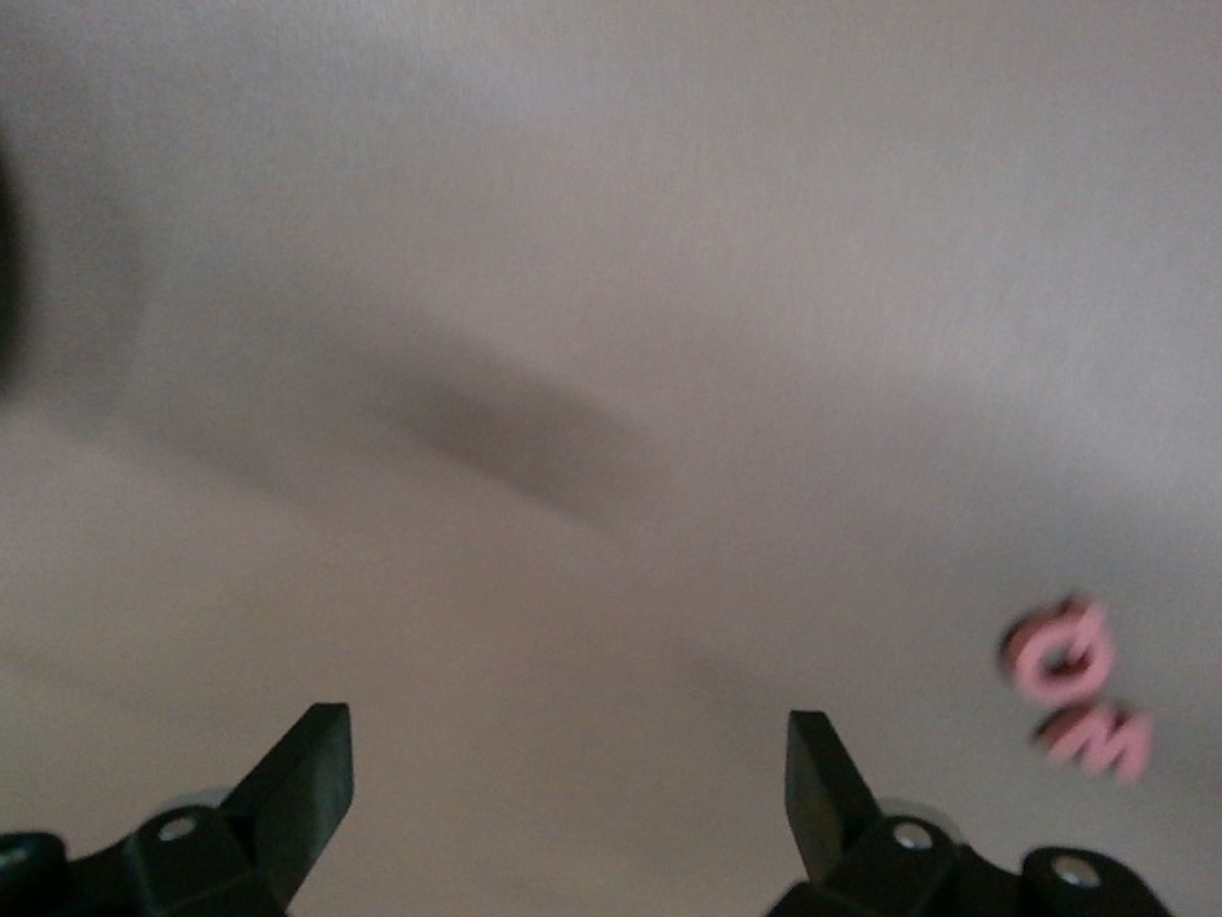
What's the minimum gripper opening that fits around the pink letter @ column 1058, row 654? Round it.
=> 3 centimetres, roughly.
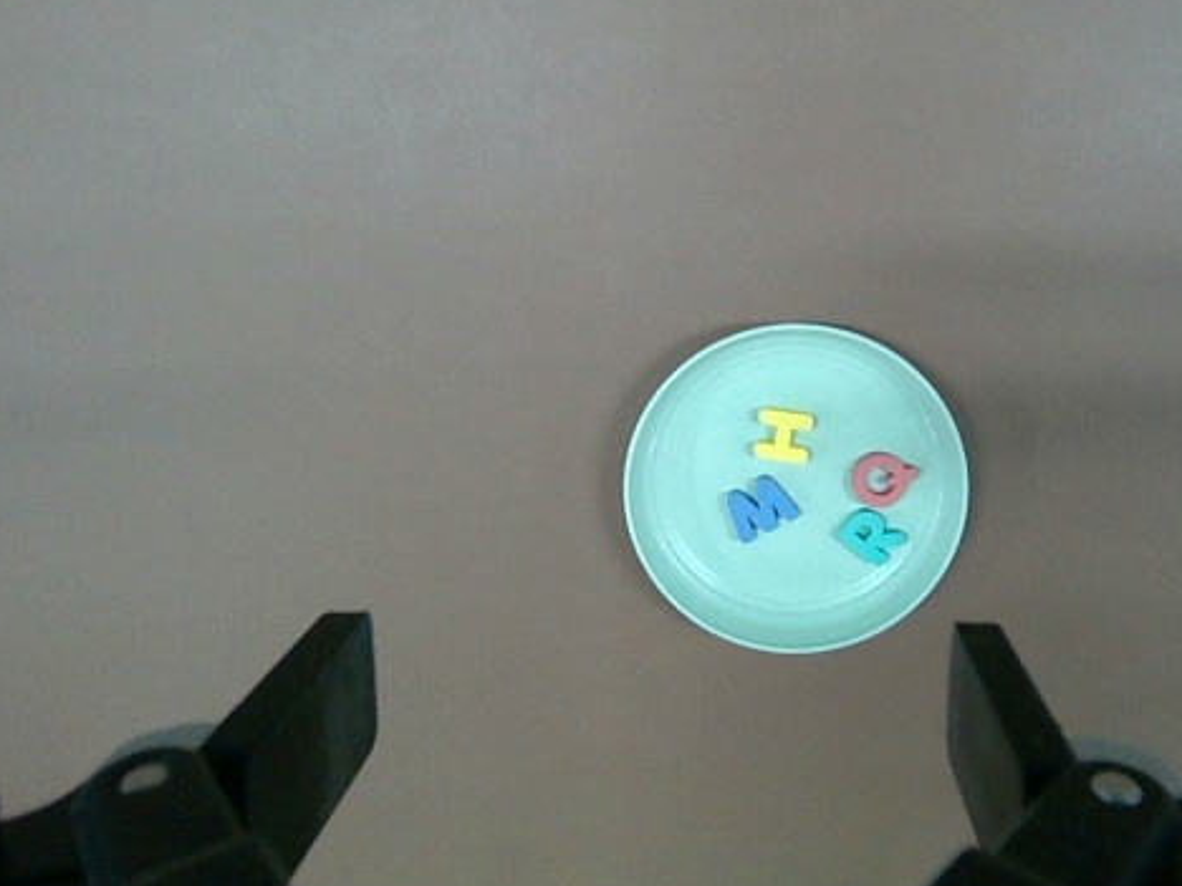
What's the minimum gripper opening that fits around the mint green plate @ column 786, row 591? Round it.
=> 20 centimetres, roughly.
